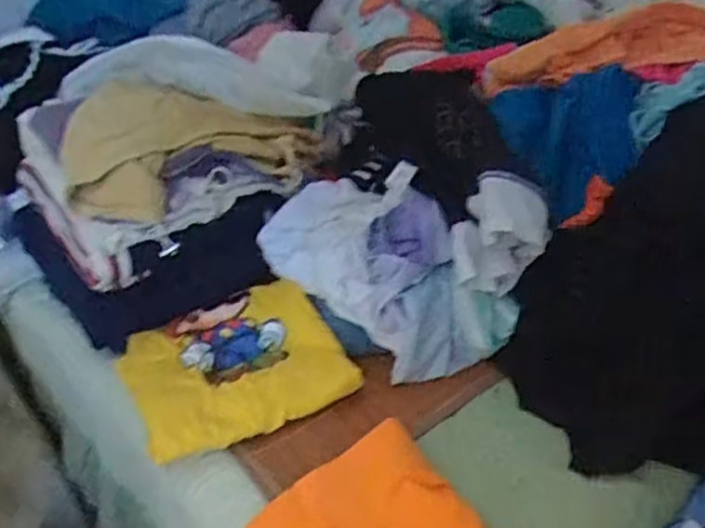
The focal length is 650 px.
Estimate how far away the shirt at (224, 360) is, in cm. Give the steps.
Edges: (138, 410), (333, 333)
Actual span ≈ 21.8 cm
Span in pixels = √((333 − 138)² + (410 − 333)²) = 210 px
Distance = focal length × actual span ÷ span in pixels = 650 × 21.8 ÷ 210 = 67.5 cm
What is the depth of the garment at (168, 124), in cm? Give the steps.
Edges: (65, 129), (312, 165)
Actual span ≈ 26.8 cm
Span in pixels = √((312 − 65)² + (165 − 129)²) = 250 px
Distance = focal length × actual span ÷ span in pixels = 650 × 26.8 ÷ 250 = 69.7 cm
